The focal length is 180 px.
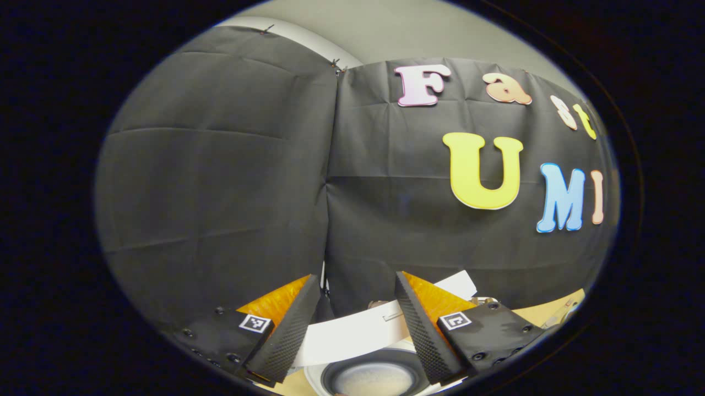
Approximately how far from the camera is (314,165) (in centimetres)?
82.0

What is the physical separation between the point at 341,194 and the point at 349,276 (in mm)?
463

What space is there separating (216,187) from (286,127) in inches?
16.58

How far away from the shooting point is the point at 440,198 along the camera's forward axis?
1.994 ft

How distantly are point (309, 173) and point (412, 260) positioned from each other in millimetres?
637

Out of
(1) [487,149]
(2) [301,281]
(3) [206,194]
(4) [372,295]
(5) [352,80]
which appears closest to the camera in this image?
(2) [301,281]

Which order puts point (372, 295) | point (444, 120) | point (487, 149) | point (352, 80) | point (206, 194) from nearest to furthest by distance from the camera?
point (206, 194), point (487, 149), point (444, 120), point (372, 295), point (352, 80)

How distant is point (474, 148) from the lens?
21.03 inches

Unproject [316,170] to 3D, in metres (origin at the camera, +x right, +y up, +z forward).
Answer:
(-0.181, 0.166, 0.838)

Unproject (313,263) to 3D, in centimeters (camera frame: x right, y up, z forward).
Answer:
(-20.4, -36.5, 82.4)

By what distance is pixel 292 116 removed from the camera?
692mm

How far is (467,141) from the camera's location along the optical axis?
0.550m

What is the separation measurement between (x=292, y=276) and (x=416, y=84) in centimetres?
123.9

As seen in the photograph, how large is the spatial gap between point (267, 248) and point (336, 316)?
696mm

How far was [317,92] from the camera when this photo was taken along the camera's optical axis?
78.7 centimetres

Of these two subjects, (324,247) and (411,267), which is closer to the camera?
(411,267)

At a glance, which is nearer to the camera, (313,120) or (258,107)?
(258,107)

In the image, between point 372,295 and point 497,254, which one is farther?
point 372,295

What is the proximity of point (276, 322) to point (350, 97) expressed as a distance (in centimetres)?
110.7

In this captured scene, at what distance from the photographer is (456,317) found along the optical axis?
2.44 inches

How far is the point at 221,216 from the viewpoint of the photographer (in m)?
0.492

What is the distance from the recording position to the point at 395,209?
699mm

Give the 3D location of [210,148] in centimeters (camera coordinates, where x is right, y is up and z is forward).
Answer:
(-49.9, 20.5, 43.4)
